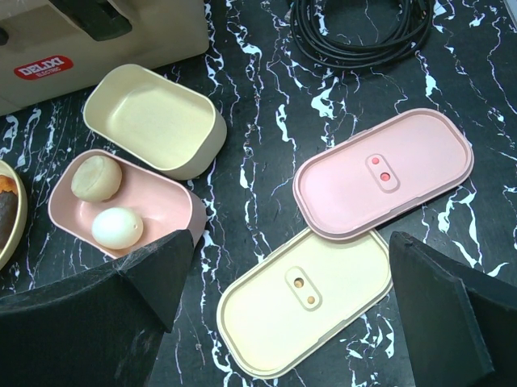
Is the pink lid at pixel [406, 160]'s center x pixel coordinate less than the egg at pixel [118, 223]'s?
no
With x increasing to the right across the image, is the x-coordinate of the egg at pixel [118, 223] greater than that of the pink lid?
no
